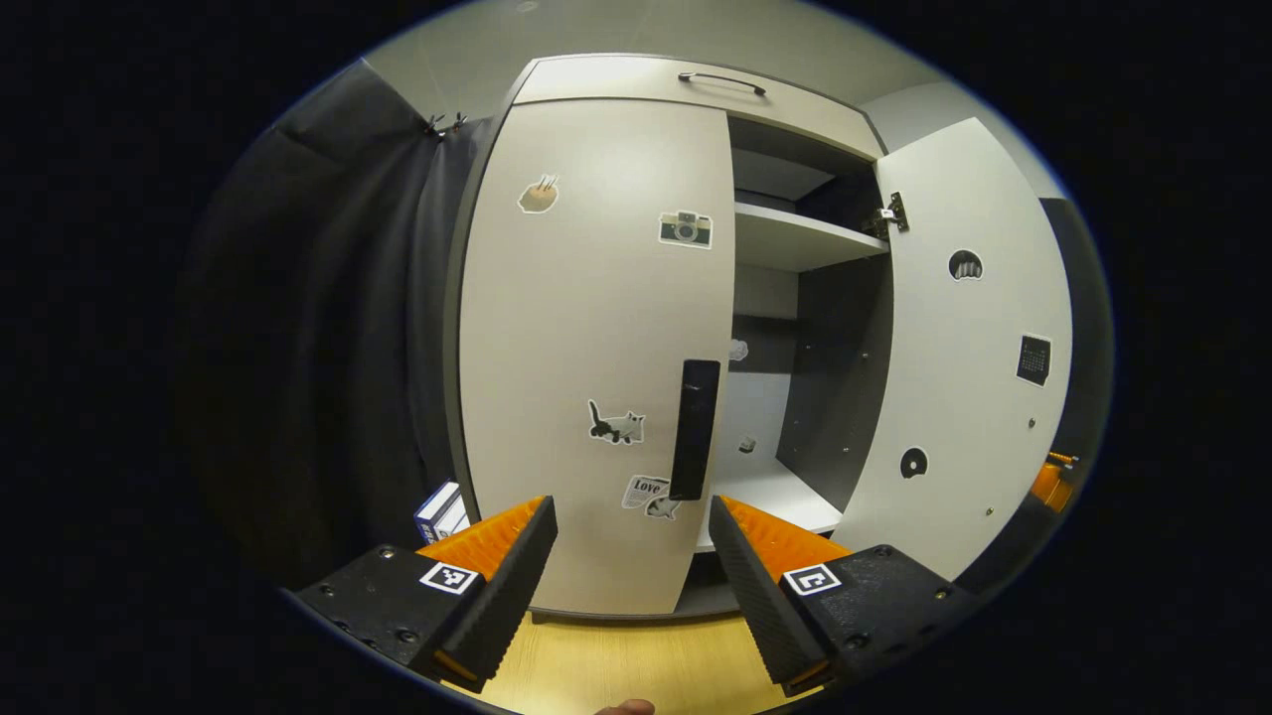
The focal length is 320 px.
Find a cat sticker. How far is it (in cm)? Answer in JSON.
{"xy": [616, 428], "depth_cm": 28.7}
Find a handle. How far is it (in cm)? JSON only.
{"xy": [700, 378], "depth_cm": 24.7}
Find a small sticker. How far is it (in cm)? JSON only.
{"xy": [541, 195], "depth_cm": 25.3}
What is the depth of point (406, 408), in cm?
68.6
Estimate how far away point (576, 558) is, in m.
0.317
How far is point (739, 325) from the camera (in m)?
0.549
